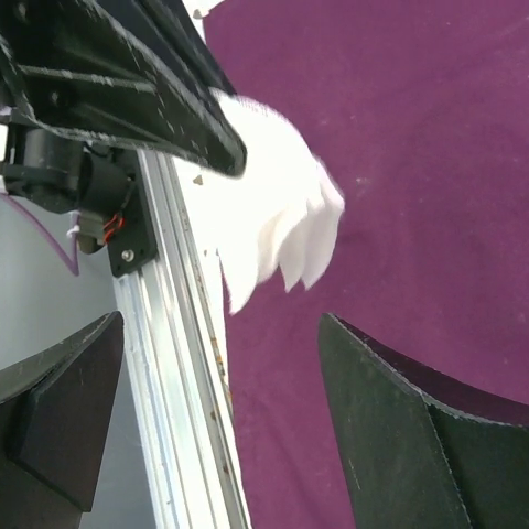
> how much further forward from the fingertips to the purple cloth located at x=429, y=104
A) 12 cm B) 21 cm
B
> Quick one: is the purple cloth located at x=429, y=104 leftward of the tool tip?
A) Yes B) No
B
